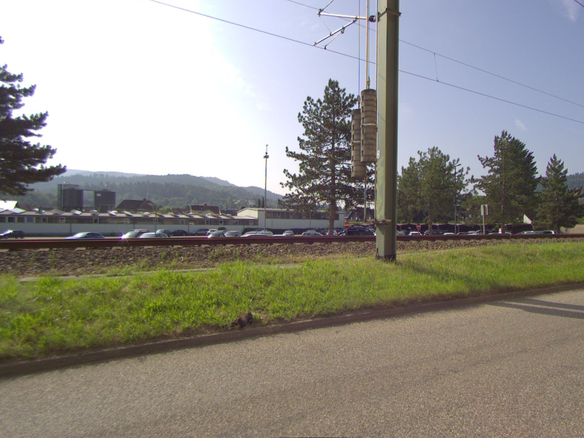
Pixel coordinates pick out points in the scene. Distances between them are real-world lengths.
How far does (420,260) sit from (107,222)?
86.1 m

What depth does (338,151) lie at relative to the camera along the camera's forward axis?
99.3 feet

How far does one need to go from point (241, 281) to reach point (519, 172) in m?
41.6

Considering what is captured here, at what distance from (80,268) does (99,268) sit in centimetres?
31

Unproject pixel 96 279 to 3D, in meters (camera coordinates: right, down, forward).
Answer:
(-2.80, 0.84, 5.36)

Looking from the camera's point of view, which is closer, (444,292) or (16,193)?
(444,292)

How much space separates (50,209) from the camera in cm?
7865

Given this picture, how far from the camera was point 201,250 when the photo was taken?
27.6 feet

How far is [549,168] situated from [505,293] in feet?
157

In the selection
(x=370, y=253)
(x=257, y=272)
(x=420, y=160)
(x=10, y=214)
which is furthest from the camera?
(x=10, y=214)

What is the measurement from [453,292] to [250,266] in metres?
3.88

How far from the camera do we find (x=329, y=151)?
29.3 metres

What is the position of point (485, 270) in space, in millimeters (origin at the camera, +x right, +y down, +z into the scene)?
(4614, 1176, 8233)

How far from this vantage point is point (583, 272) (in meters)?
9.10

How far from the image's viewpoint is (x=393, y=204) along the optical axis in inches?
344

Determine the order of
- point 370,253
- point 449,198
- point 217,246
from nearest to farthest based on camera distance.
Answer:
point 217,246
point 370,253
point 449,198

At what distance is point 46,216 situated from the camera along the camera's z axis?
7797 cm

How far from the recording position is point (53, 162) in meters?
24.0

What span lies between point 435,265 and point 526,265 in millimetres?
2671

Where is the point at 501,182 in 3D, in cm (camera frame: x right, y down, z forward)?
(2379, -401, 3927)

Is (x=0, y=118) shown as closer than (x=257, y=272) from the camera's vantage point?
No

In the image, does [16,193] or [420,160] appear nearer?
[16,193]

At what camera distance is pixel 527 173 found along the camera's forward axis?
38.8 metres
